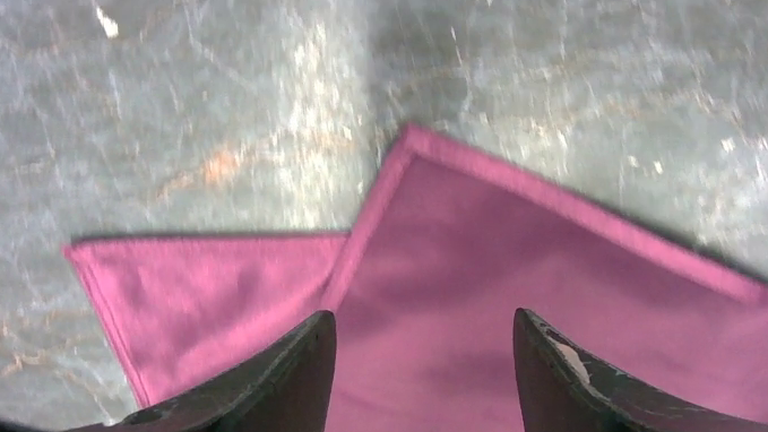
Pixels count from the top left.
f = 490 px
How far are the gripper fingertips from the cloth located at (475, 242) in m? Round it. Digits only. Answer: 0.06
